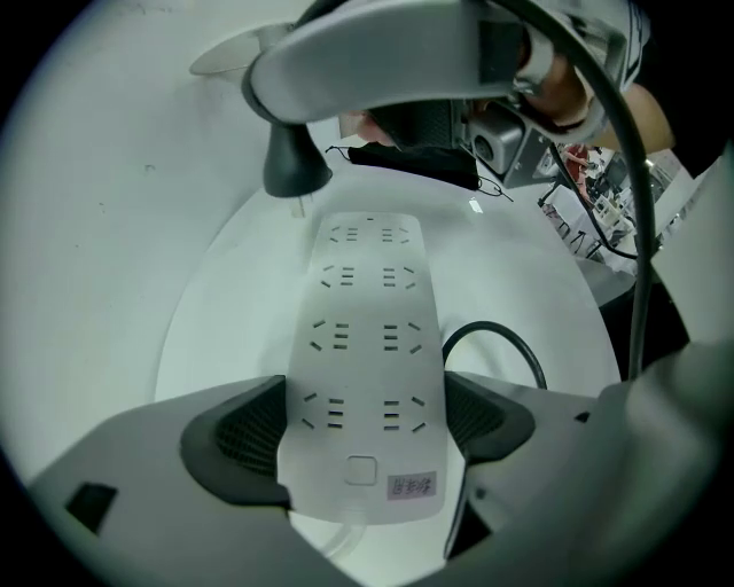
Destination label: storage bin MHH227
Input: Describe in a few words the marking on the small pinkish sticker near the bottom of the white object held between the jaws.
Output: dark handwritten characters
Input: Measure the straight-line distance from the white power strip located at [366, 343] to the surface at [343, 232]. (Unit: meters)
Output: 0.093 metres
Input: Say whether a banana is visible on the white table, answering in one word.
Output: No
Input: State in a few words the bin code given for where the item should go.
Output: MHH227
Input: Tell me the distance from the viewpoint to the white power strip located at [366, 343]. (Unit: meters)
Output: 0.098 metres
Input: How far off is the surface at [365, 242] from the surface at [423, 226]? (Unit: meters)
Output: 0.093 metres
Input: Looking at this photo, would you say the surface at [365, 242] is nearer to the camera than the surface at [521, 206]? Return a boolean.
Output: True
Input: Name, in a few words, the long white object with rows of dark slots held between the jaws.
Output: a power strip
